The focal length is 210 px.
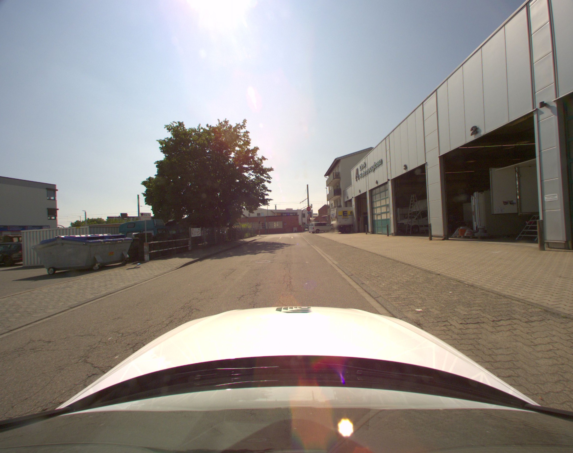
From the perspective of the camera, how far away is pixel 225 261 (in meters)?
10.0

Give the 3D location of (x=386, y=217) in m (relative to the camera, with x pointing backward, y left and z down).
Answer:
(-19.88, -8.95, -0.69)

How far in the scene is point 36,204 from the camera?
3588cm

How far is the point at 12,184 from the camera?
3324cm

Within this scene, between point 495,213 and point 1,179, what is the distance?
2292 inches

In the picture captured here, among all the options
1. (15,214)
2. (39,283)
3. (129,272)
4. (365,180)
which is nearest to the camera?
(39,283)

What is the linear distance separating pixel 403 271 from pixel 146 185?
22995 mm

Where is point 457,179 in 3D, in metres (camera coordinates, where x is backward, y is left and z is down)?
(-29.47, -22.96, -6.24)

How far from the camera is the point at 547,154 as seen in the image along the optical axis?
280 inches

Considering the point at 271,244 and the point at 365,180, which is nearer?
the point at 271,244

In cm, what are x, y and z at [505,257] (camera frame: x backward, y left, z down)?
(-655, -655, 96)

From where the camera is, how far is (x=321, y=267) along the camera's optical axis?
25.5 feet

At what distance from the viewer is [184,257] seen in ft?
38.5

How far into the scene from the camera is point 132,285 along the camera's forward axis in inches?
256

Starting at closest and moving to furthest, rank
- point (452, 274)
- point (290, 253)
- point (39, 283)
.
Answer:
point (452, 274), point (39, 283), point (290, 253)

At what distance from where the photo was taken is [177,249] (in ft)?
45.0

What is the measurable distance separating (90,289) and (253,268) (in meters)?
4.68

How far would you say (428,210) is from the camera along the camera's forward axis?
13324 mm

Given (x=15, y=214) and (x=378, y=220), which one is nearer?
(x=378, y=220)

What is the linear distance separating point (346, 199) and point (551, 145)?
86.1 ft

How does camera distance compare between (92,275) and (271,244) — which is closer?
(92,275)

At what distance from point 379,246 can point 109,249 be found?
42.9 feet

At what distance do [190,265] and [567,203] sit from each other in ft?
45.9
